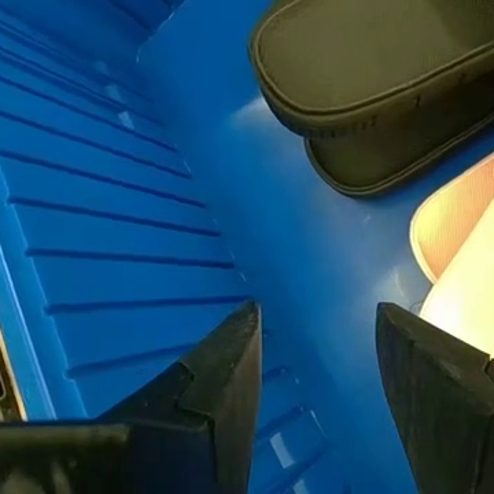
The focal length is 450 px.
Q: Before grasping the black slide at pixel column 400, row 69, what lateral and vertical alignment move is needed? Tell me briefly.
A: 46mm to the right and 59mm up.
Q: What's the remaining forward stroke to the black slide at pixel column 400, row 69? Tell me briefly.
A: The black slide at pixel column 400, row 69: 143mm.
